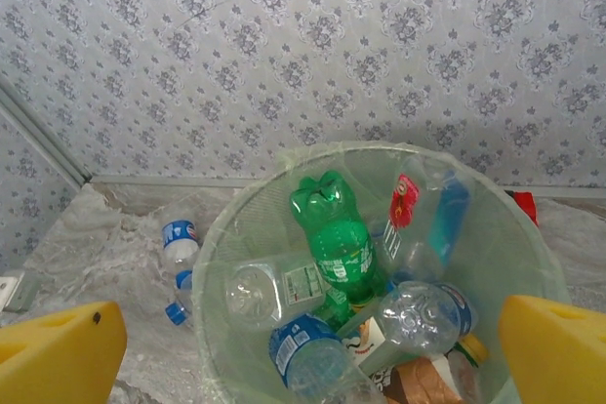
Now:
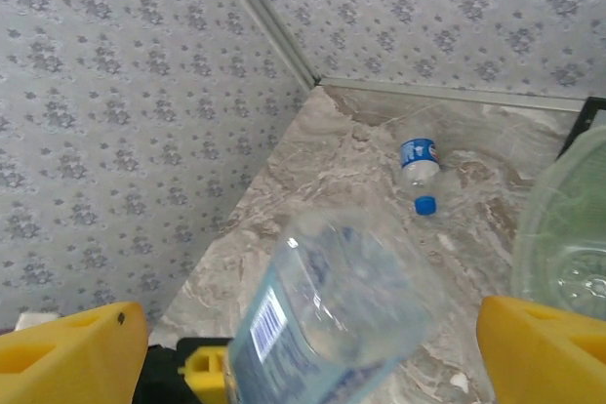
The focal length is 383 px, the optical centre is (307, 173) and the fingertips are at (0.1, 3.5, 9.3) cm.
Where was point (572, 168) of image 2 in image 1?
[234, 213]
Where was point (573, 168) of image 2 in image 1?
[235, 213]
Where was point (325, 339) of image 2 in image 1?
out of view
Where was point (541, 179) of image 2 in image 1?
[215, 223]
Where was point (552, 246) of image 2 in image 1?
[226, 270]
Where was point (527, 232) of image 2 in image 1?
[203, 262]
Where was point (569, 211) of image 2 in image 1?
[236, 245]
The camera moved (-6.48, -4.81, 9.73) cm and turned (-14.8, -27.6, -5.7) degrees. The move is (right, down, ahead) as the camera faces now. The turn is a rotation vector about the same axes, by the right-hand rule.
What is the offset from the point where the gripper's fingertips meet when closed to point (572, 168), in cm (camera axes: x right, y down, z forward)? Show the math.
In image 1: (234, 213)
Lens distortion: small
With the camera's turn undone = (234, 213) rotated by (14.8, 27.6, 5.7) degrees = (425, 113)
Parallax in x = 425 - 572 = -147 px
Pixels from centre = 425 - 307 = 118 px
Depth = (focal length × move right - pixels from centre × move ahead) / parallax = (383 × (-6.48) - 118 × 9.73) / (-147) = (-2481.84 - 1148.14) / (-147) = -3629.98 / (-147) = 24.7 cm
Right of the camera ≈ 17.3 cm
Down from the camera ≈ -0.3 cm
From the fingertips = (right, down, depth) - fingertips = (17.3, -0.3, 24.7) - (0.1, 3.5, 9.3) = (17.2, -3.8, 15.4) cm
If I closed now, would that point be between the fingertips? no
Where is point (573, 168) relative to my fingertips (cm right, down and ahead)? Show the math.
In image 1: (235, 213)
Lens distortion: small
With the camera's turn undone = (235, 213) rotated by (14.8, 27.6, 5.7) degrees = (426, 113)
Parallax in x = 426 - 573 = -147 px
Pixels from centre = 426 - 307 = 119 px
Depth = (focal length × move right - pixels from centre × move ahead) / parallax = (383 × (-6.48) - 119 × 9.73) / (-147) = (-2481.84 - 1157.87) / (-147) = -3639.71 / (-147) = 24.8 cm
Right of the camera ≈ 17.5 cm
Down from the camera ≈ -0.3 cm
From the fingertips = (right, down, depth) - fingertips = (17.5, -0.3, 24.8) - (0.1, 3.5, 9.3) = (17.4, -3.8, 15.5) cm
If I closed now, would that point be between the fingertips? no
